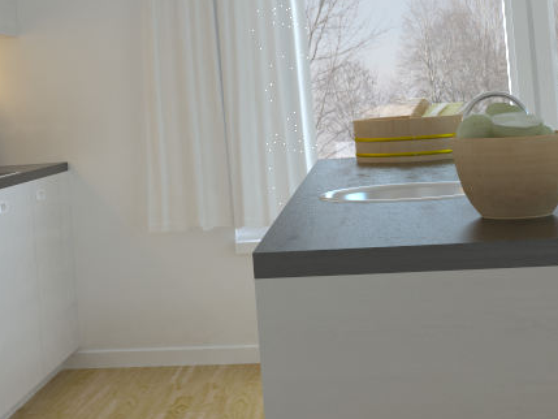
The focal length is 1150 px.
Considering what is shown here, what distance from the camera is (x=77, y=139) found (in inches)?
208

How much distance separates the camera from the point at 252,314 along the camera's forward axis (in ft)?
17.4

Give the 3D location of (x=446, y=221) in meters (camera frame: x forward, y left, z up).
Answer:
(2.06, -0.29, -0.02)

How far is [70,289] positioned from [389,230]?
349cm

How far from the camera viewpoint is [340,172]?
3.44m

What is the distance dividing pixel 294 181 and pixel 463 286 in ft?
11.1

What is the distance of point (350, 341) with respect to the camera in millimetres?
1804

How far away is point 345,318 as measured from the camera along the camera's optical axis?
180cm

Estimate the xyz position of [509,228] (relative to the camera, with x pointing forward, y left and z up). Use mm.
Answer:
(1917, -367, -26)

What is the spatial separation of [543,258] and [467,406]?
0.25m

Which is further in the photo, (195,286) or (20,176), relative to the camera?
(195,286)

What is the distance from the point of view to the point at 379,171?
11.1 feet

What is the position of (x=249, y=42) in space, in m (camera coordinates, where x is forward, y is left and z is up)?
(5.09, 0.13, 0.74)

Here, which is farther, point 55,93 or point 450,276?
point 55,93

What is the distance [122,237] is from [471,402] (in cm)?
365

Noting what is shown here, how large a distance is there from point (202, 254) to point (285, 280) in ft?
11.5

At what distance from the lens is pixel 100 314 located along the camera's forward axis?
5.36 metres

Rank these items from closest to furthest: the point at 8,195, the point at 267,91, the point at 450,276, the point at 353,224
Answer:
the point at 450,276 < the point at 353,224 < the point at 8,195 < the point at 267,91

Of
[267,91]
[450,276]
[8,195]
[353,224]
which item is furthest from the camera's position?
[267,91]

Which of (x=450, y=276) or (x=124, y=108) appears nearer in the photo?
(x=450, y=276)

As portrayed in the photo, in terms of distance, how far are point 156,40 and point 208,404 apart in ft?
5.29

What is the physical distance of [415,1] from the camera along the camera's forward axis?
5.20 meters

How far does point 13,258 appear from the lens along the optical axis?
444cm
